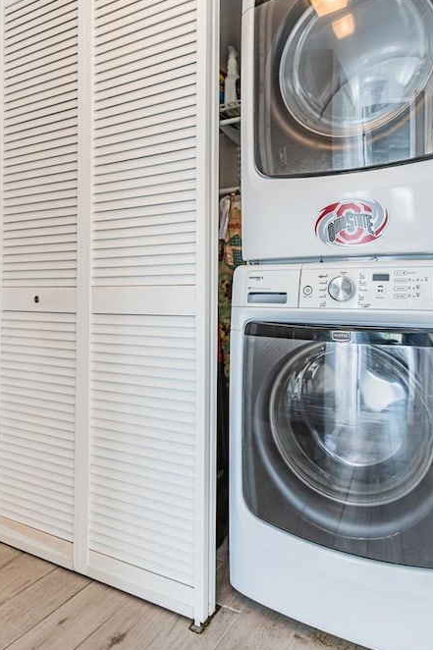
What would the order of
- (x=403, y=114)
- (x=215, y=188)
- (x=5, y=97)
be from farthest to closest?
1. (x=5, y=97)
2. (x=215, y=188)
3. (x=403, y=114)

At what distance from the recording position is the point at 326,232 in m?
1.22

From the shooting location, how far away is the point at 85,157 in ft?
4.95

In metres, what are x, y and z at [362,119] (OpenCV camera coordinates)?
(0.40, -0.57, 1.16)

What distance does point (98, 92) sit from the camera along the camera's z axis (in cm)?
146

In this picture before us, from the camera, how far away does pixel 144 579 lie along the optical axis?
148 cm

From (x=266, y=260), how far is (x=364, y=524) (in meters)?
0.76

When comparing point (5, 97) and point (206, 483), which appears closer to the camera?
point (206, 483)

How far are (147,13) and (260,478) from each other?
1.50 meters

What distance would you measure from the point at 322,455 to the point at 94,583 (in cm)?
92

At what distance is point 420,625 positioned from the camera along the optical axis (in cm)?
115

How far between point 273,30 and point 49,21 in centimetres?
90

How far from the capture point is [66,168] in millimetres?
1576

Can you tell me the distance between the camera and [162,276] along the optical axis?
1.39 m

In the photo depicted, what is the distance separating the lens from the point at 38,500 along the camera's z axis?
1.73m

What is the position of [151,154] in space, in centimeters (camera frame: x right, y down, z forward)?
(-21, -55, 138)

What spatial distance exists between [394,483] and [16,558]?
139cm

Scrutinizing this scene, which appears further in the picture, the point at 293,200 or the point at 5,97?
the point at 5,97

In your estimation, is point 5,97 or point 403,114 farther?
point 5,97

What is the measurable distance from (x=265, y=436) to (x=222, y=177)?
51.7 inches

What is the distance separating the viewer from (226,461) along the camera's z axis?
6.45 feet

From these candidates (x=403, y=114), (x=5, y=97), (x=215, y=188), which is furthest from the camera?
(x=5, y=97)

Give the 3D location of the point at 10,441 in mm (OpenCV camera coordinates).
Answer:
(-813, 448, 1803)
